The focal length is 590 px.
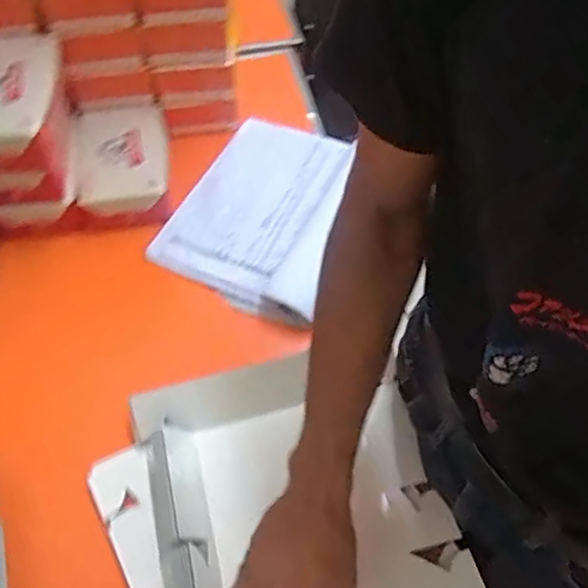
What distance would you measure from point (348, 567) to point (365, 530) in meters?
0.13

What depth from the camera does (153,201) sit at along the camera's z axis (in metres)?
0.78

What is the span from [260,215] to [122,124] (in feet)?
0.80

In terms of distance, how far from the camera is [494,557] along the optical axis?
0.55 metres

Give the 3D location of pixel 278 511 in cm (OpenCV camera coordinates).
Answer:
(-1.3, 17.8, 49.5)

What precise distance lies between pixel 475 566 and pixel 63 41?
764mm

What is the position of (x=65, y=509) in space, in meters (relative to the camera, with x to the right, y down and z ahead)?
(-0.365, 0.344, 0.948)

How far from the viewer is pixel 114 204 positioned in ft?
2.52

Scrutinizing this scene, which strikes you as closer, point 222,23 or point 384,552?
point 384,552

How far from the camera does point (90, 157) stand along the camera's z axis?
78.9 cm

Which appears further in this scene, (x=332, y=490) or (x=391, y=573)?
(x=391, y=573)

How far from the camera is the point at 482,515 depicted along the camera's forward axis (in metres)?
0.55

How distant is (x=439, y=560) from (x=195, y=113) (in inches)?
26.69

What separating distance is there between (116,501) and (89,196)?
38.3 cm

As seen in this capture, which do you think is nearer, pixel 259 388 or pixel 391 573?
pixel 391 573

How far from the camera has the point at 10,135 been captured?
649 millimetres

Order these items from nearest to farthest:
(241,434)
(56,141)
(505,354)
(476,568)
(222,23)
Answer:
1. (505,354)
2. (476,568)
3. (241,434)
4. (56,141)
5. (222,23)

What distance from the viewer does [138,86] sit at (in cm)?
83.0

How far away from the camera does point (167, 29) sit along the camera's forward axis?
769 millimetres

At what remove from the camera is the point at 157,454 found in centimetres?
61.5

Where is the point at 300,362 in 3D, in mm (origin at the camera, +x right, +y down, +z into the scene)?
(7, 76, 667)

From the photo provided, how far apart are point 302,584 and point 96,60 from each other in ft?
2.25

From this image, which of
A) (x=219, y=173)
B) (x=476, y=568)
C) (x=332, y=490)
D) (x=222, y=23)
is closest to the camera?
(x=332, y=490)
